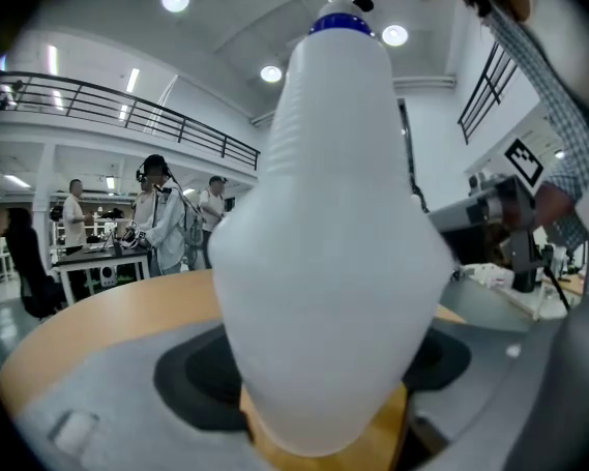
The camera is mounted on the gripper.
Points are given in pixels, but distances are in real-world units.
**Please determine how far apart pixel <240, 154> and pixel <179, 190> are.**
3.00 m

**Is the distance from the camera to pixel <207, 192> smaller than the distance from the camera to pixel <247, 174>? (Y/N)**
Y

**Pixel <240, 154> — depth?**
3.60 m

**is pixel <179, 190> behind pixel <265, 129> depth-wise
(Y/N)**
N

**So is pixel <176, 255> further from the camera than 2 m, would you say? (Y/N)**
N

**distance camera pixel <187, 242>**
1.14 m

